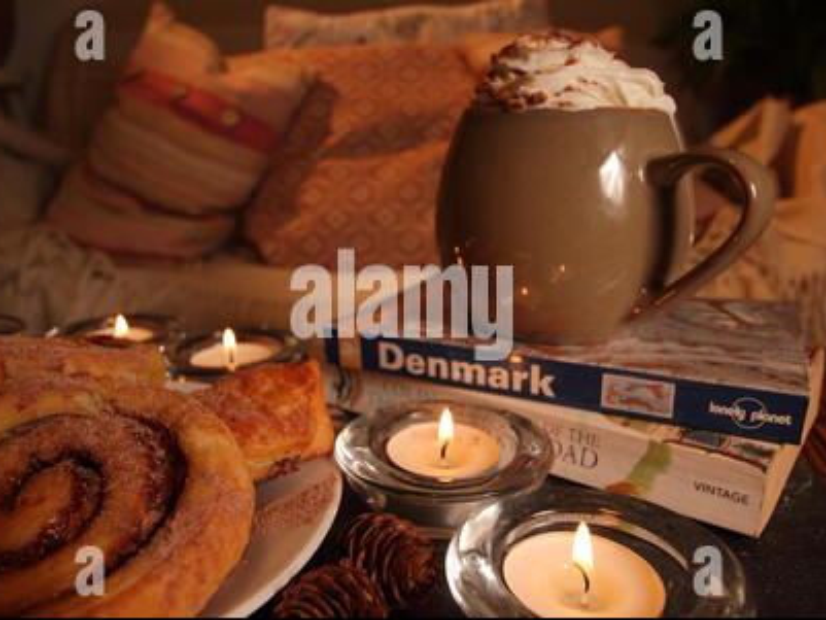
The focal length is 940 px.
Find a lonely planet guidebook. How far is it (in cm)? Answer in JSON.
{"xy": [633, 367], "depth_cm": 37.4}
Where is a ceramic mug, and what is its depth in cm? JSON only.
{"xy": [586, 215], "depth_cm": 37.3}
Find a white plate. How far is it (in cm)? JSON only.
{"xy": [281, 540], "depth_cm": 29.9}
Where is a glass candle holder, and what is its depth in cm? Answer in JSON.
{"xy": [618, 563], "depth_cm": 30.6}
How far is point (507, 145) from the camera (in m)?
0.376
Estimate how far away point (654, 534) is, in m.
0.308
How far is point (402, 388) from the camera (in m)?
0.421
